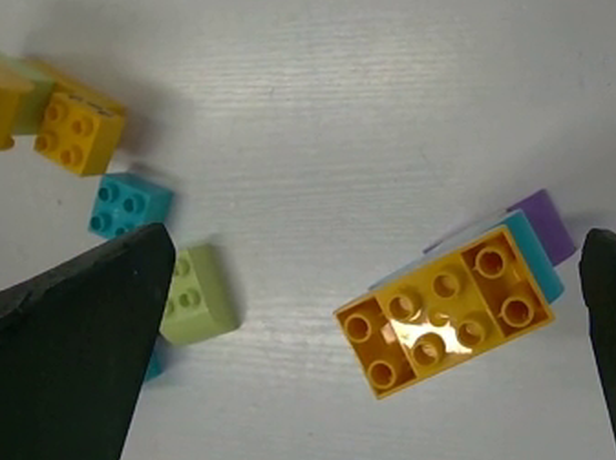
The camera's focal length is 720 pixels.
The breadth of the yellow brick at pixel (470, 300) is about 32 millimeters.
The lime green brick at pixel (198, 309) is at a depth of 353 millimeters.
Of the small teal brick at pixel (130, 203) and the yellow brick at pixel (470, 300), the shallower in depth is the yellow brick.
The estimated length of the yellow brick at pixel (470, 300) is 62 millimeters.
